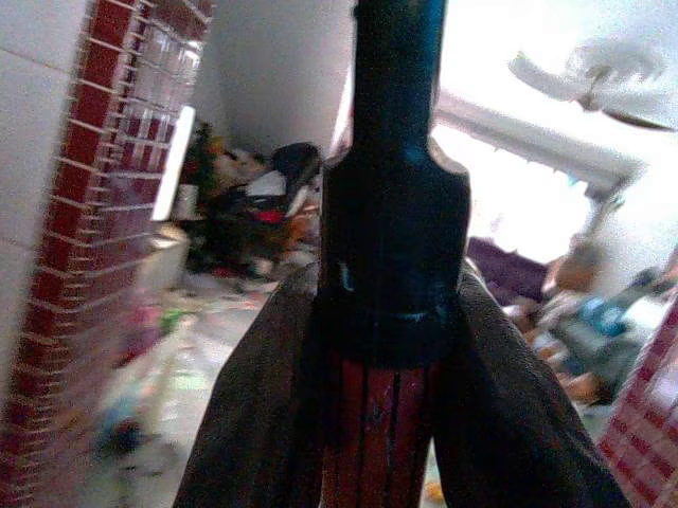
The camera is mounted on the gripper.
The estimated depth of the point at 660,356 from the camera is 27.8 in.
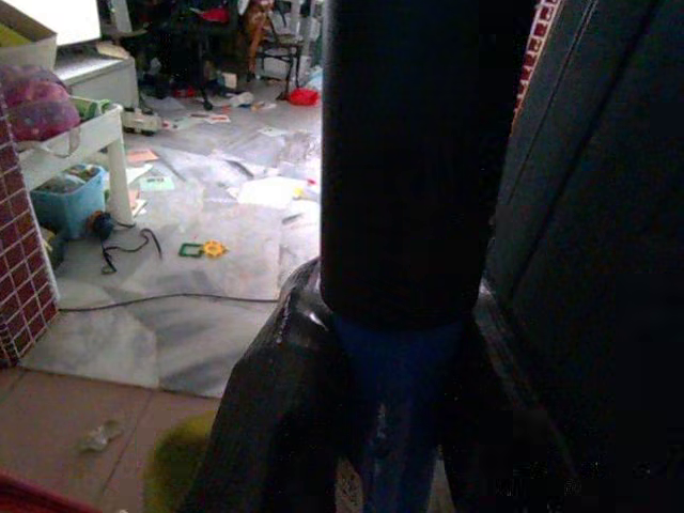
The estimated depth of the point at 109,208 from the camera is 57.5 in.
